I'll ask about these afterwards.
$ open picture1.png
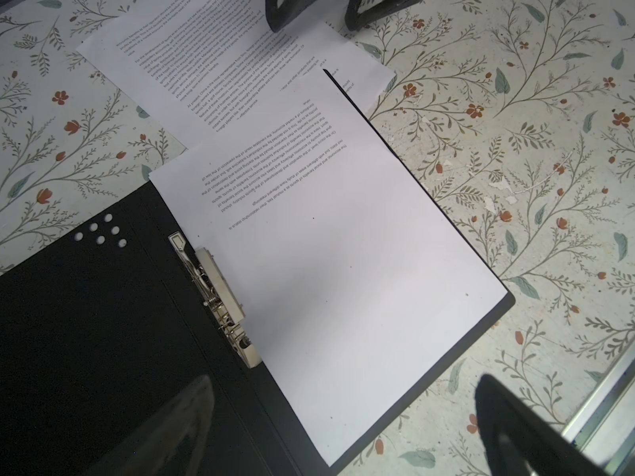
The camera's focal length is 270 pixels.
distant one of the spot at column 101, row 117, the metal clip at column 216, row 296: The spot at column 101, row 117.
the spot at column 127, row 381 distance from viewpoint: 25 cm.
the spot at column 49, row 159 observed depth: 31 cm.
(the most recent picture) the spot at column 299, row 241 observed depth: 26 cm.
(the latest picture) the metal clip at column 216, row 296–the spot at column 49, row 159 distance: 23 cm.
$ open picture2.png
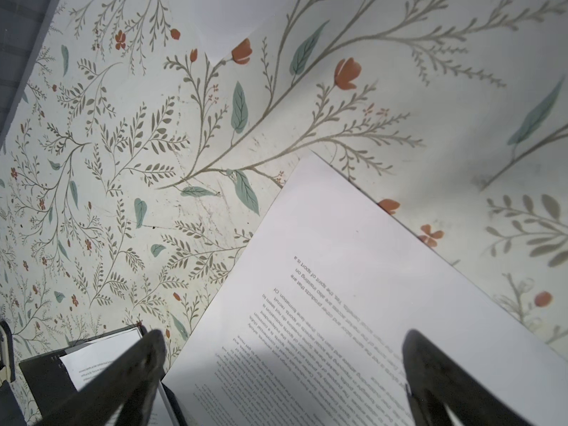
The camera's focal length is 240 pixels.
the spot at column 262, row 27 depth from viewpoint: 15 cm.
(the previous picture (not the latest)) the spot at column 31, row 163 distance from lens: 30 cm.
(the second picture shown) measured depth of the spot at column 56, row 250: 34 cm.
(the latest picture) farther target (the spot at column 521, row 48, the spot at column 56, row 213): The spot at column 56, row 213.
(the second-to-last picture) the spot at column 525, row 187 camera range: 26 cm.
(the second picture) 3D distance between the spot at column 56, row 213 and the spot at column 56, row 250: 6 cm.
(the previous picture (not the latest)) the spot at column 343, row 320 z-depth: 24 cm.
